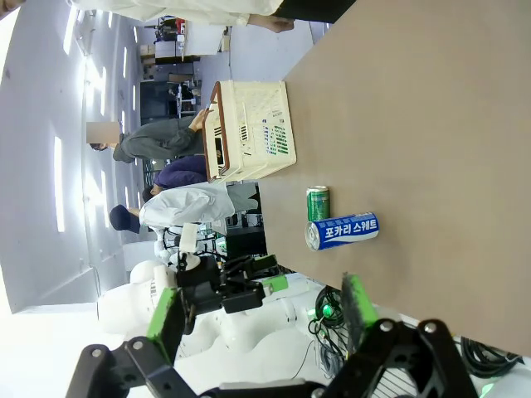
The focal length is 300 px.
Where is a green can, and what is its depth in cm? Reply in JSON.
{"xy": [319, 203], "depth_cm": 66.9}
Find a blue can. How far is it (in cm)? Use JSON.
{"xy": [343, 230], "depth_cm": 50.4}
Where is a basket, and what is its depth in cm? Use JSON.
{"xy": [249, 128], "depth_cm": 79.2}
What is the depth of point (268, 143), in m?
0.809
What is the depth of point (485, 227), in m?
0.306
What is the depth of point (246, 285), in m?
0.455
